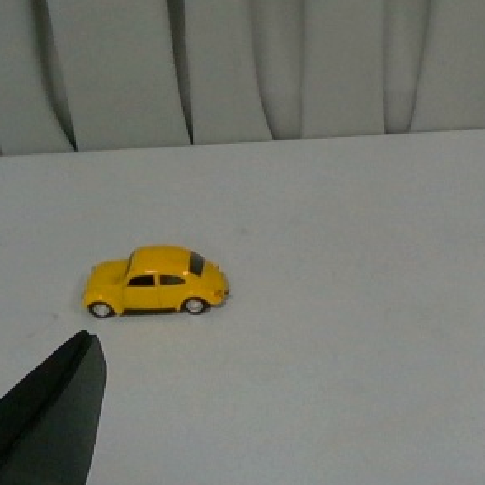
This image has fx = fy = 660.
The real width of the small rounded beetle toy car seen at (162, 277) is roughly 1.9 inches.
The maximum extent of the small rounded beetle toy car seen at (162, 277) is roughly 3.9 inches.
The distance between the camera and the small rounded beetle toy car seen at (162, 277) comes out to 18.3 inches.
